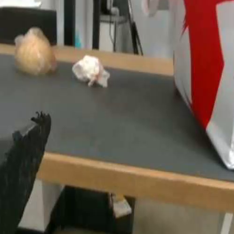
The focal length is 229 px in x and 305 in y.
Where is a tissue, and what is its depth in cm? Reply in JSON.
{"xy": [90, 70], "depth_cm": 45.4}
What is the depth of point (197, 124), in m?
0.34
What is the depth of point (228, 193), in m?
0.22
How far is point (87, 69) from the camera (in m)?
0.46
